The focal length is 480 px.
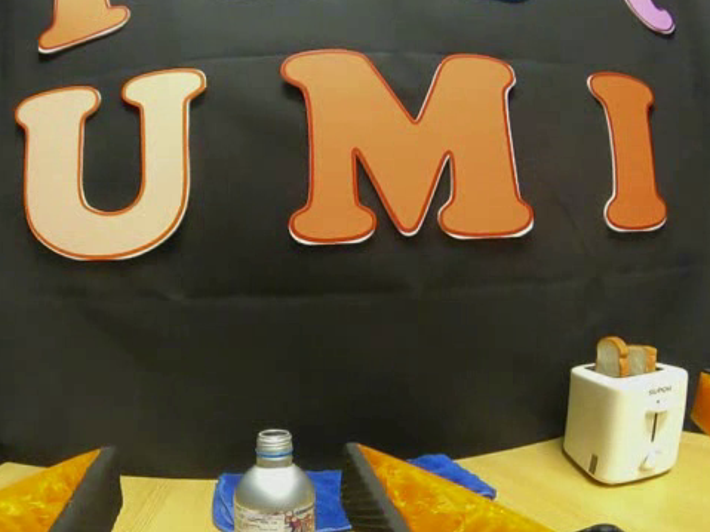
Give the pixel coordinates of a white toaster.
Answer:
(626, 423)

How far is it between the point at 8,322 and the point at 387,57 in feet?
2.673

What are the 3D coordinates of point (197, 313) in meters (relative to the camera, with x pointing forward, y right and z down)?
(0.673, -0.231, 0.082)

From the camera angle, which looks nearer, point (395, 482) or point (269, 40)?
point (395, 482)

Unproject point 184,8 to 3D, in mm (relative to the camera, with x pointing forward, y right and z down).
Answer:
(679, -268, -518)

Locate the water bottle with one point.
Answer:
(273,525)

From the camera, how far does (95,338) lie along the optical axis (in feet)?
2.111

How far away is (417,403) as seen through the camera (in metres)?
0.725

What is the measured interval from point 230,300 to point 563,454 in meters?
0.643

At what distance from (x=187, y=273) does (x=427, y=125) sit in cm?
46.0

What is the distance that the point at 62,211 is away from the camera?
0.636m

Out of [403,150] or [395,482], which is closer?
[395,482]

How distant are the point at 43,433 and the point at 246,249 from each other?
19.65 inches

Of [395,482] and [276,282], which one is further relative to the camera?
[276,282]

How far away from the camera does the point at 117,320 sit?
0.650m

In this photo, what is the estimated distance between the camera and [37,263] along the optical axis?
0.630 metres

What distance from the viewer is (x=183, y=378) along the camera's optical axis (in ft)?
2.193

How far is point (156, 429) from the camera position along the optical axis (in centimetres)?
65.9

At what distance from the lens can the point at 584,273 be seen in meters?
0.751
